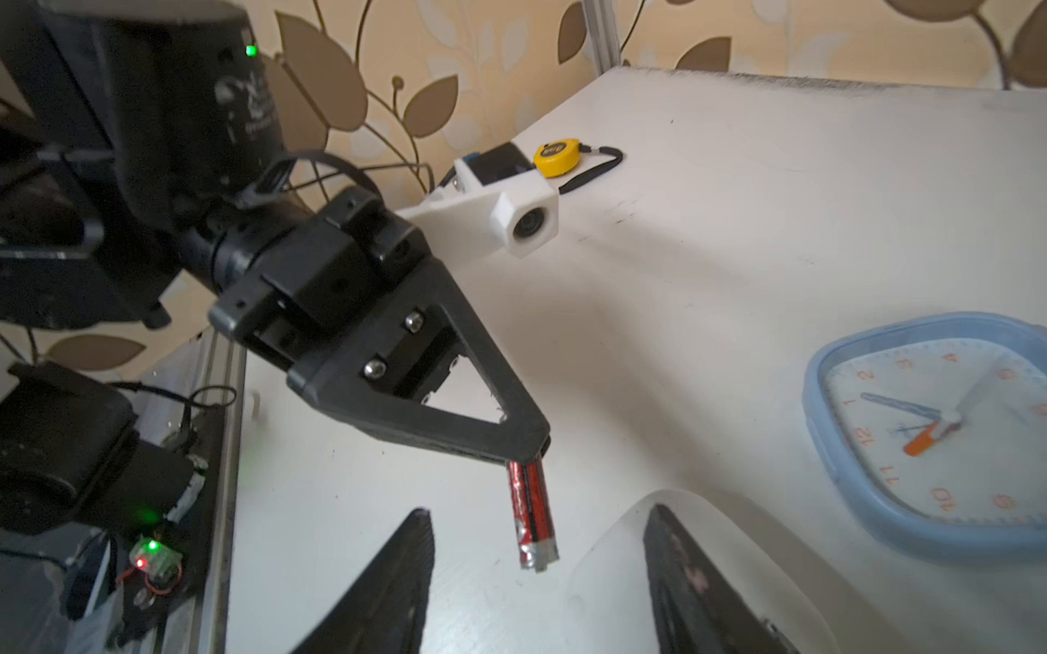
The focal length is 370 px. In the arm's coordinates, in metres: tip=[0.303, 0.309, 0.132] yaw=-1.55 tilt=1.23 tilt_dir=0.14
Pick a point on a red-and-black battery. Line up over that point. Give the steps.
Red-and-black battery: at (532, 513)
Spot straight below the gripper: (600, 591)
Error right in the image ≈ -0.012 m
Error up in the image ≈ 0.013 m
Image right, in the arm's axes = (cos(yaw), sin(yaw)) = (cos(-1.55), sin(-1.55)) = (0.021, -1.000)
Image up, in the arm's axes = (-sin(yaw), cos(yaw)) = (1.000, 0.021)
Move = error right × image right + error up × image up = -0.012 × (0.021, -1.000) + 0.013 × (1.000, 0.021) = (0.013, 0.012) m
Goal = tip + move = (0.303, 0.309) + (0.013, 0.012) = (0.316, 0.321) m
Distance to move = √(0.013² + 0.012²) = 0.018 m
Already lined up (within 0.02 m)? 0.018 < 0.02, so yes
